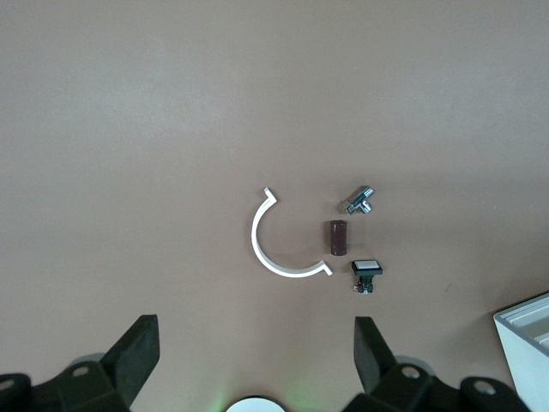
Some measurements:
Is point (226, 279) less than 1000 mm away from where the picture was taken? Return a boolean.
true
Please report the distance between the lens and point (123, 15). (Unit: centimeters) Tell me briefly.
Point (123, 15) sits 53.6 cm from the camera.
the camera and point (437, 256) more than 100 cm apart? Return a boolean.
false
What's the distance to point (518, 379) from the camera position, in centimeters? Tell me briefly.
The camera sees point (518, 379) at a depth of 66.3 cm.
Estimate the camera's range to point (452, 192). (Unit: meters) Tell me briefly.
Point (452, 192) appears at a camera distance of 0.617 m.
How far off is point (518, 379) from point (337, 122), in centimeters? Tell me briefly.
In the real scene, point (337, 122) and point (518, 379) are separated by 62.8 cm, point to point.
